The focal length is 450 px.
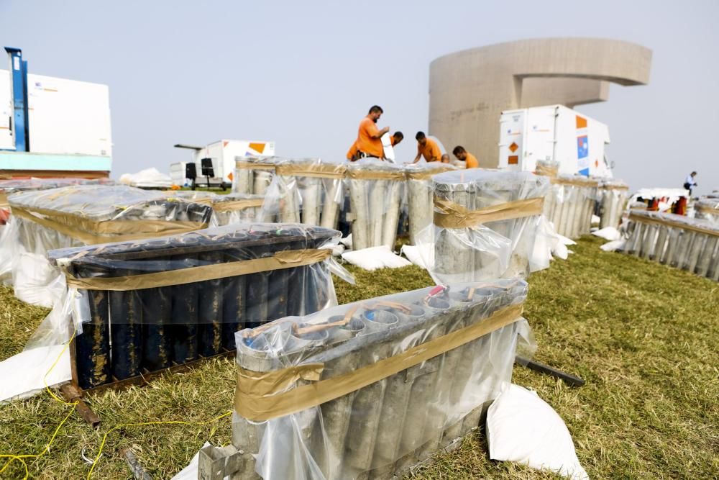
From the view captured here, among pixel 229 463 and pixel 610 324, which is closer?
pixel 229 463

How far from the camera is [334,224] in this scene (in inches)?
276

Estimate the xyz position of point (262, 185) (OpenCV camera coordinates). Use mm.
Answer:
(-1531, -865, 7160)

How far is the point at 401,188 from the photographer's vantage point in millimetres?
7141

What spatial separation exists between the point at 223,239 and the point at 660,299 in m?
5.45

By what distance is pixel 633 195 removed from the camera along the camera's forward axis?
761 inches

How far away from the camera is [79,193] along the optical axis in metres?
4.67

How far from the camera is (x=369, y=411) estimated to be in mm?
1947

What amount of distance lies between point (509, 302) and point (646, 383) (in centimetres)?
179

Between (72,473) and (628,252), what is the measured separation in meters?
9.28

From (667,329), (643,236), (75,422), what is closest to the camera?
(75,422)

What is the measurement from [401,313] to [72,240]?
12.4 feet

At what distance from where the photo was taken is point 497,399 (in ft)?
8.73

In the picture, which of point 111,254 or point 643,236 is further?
point 643,236

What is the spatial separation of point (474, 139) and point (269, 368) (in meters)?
30.3

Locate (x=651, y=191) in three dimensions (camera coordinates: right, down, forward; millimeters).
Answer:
(11983, -2005, 18547)

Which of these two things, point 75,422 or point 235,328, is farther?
point 235,328

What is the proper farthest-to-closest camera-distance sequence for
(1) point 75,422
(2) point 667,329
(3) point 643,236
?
(3) point 643,236 > (2) point 667,329 > (1) point 75,422

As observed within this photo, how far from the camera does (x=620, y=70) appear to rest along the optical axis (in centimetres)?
2816

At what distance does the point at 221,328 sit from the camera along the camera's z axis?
3426mm

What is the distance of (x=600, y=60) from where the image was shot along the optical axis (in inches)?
1091

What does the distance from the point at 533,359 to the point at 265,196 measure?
13.8 ft

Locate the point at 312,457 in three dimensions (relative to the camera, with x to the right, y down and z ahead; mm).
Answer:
(-187, 864, 1800)
